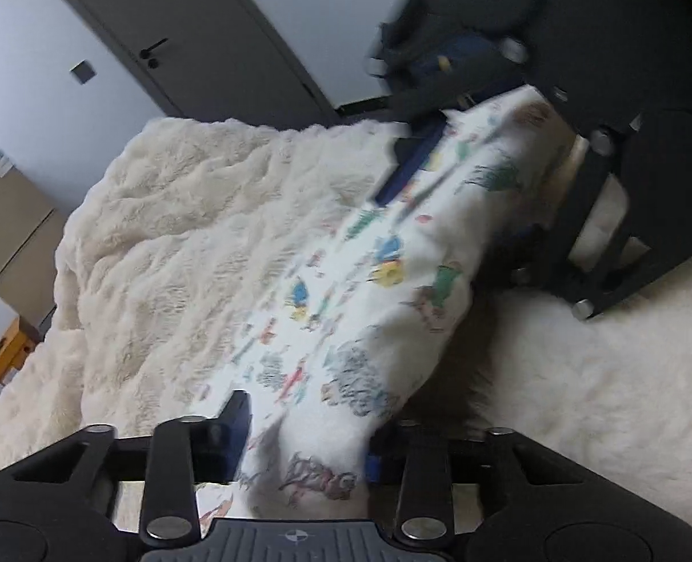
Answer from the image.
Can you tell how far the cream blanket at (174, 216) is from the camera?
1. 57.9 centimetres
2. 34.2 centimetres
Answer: 1
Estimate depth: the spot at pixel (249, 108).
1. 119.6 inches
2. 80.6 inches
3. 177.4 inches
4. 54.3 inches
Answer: 2
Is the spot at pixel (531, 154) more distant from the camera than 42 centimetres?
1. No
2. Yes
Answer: 1
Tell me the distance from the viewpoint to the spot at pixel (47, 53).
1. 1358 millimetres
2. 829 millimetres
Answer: 1
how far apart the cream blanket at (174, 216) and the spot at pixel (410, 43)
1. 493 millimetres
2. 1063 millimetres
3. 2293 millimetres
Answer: 1
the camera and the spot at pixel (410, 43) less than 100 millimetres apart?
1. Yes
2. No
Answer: 2
